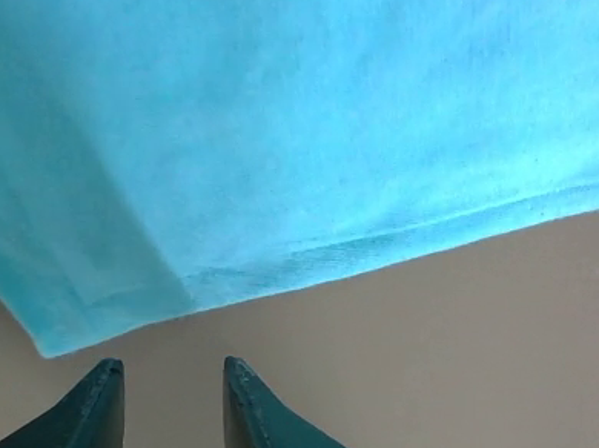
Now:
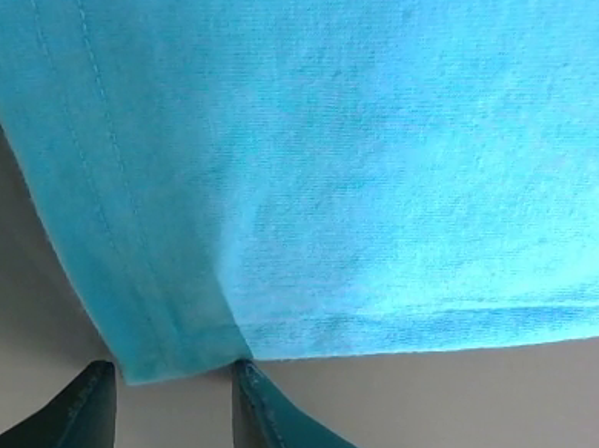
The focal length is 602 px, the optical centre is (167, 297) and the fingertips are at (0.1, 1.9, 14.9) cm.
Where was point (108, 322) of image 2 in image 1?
[17, 303]
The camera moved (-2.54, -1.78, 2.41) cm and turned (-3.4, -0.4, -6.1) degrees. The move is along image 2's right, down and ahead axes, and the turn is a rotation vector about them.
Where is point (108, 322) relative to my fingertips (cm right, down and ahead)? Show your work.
In image 1: (17, 303)
Lens distortion: small
With the camera's turn undone = (17, 303) rotated by (3.4, 0.4, 6.1) degrees = (23, 252)
Parallax in x = 23 − 108 = -85 px
Pixels from centre = 23 − 167 = -144 px
Depth = (focal length × move right − pixels from centre × move ahead) / parallax = (602 × (-2.54) − (-144) × 2.41) / (-85) = (-1529.08 − (-347.04)) / (-85) = -1182.04 / (-85) = 13.9 cm
Right of the camera = (x − centre x) × depth / focal length = (108 − 167) × 13.9 / 602 = -1.4 cm
Down from the camera = (y − centre y) × depth / focal length = (322 − 297) × 13.9 / 602 = 0.6 cm
From the fingertips = (right, down, depth) − fingertips = (-1.4, 0.6, 13.9) − (0.1, 1.9, 14.9) = (-1.5, -1.3, -1.0) cm
If I closed now, would that point be between the fingertips? maybe
